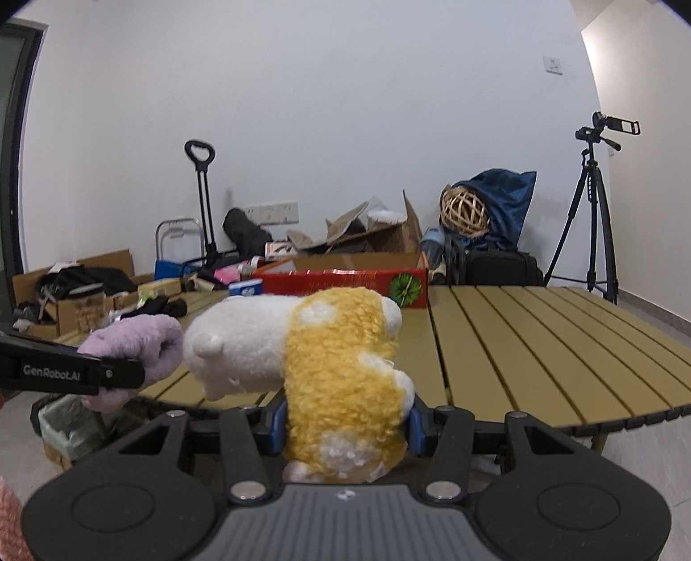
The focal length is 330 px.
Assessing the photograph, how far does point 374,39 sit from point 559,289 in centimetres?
125.5

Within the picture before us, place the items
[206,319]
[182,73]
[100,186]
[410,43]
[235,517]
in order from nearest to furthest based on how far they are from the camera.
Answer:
[235,517] → [206,319] → [410,43] → [182,73] → [100,186]

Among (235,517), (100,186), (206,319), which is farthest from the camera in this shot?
(100,186)

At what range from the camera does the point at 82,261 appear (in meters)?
1.568

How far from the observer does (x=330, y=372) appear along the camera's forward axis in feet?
0.370

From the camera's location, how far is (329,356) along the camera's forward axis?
0.120 metres

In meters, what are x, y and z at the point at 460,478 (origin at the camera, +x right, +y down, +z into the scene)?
(0.024, 0.040, 0.057)

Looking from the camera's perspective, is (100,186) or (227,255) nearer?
(227,255)

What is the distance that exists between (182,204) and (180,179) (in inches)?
4.91

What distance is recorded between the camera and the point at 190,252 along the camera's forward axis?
4.863 feet

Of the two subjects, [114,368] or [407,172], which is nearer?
[114,368]

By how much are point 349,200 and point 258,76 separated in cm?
74.7

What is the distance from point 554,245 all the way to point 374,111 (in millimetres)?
940

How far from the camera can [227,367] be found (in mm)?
136

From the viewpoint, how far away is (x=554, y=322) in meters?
0.449

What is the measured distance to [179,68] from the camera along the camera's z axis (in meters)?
1.315

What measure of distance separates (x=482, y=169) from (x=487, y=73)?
461 millimetres

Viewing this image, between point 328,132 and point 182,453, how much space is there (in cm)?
139.4

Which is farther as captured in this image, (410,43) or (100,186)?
(100,186)

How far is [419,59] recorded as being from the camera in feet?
3.835

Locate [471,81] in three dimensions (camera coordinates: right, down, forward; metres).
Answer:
(0.521, -0.858, 1.151)

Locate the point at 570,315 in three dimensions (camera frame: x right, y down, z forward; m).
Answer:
(0.390, 0.051, 0.477)

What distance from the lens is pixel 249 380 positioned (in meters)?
0.139
